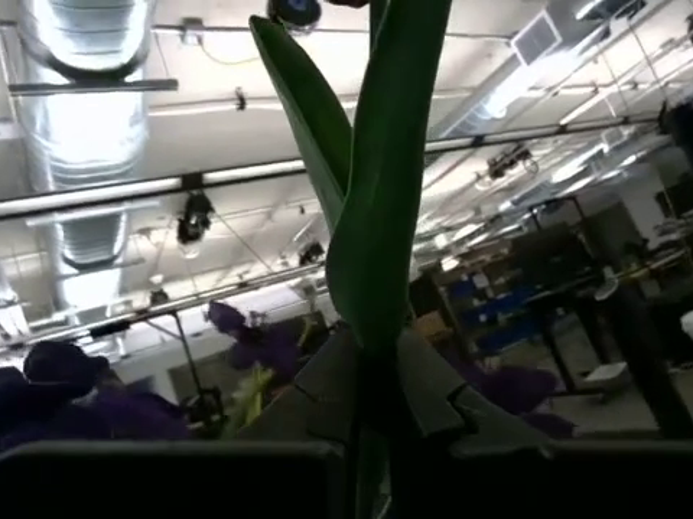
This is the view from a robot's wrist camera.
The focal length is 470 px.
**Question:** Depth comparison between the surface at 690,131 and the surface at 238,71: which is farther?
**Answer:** the surface at 238,71

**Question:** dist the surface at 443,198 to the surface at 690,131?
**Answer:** 4.28 m

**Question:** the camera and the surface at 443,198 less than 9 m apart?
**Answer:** yep

